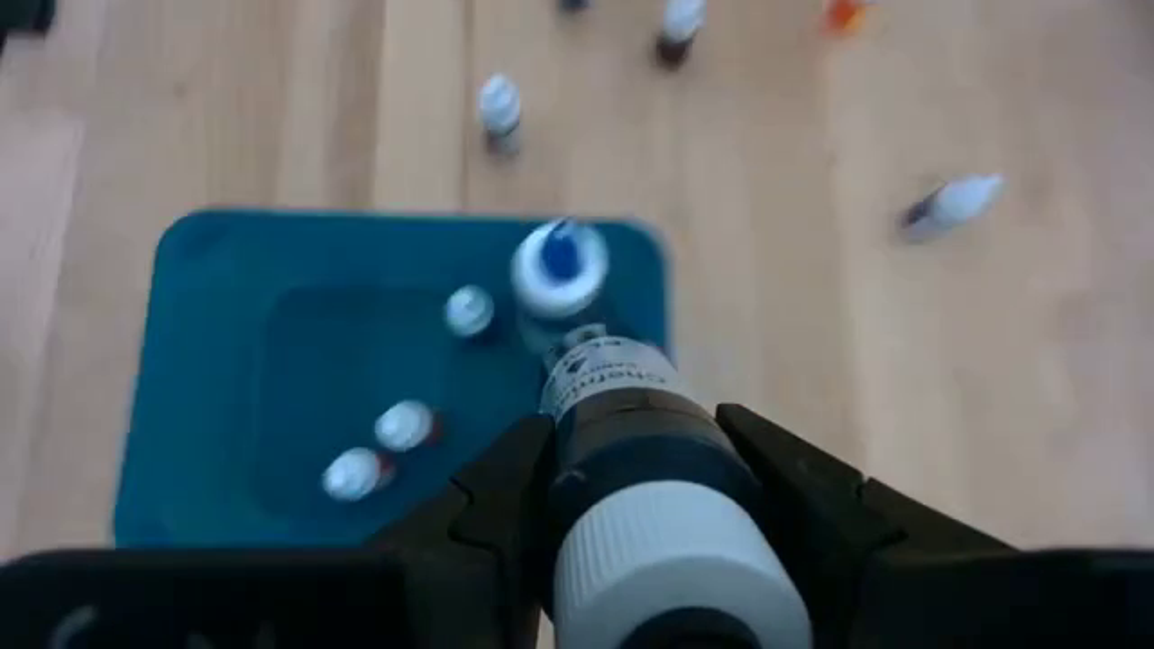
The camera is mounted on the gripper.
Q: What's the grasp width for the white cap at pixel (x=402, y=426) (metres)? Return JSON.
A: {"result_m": 0.023}
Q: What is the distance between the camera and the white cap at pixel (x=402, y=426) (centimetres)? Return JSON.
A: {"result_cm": 22.5}
